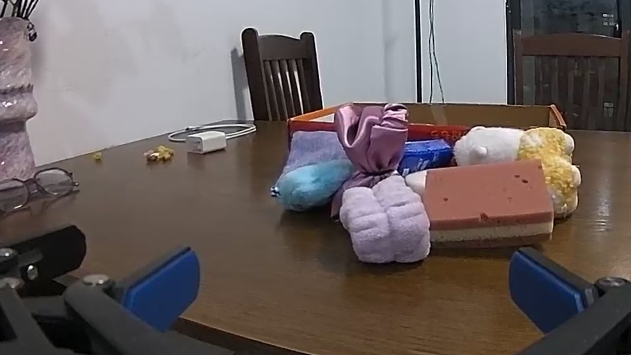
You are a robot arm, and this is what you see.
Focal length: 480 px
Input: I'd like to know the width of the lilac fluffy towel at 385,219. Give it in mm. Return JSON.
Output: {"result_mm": 54}
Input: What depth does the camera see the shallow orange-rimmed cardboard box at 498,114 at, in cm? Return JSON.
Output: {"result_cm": 71.3}
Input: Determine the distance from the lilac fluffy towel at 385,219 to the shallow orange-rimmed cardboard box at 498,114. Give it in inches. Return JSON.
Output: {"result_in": 17.5}
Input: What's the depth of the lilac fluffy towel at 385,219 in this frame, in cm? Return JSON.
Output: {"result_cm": 32.6}
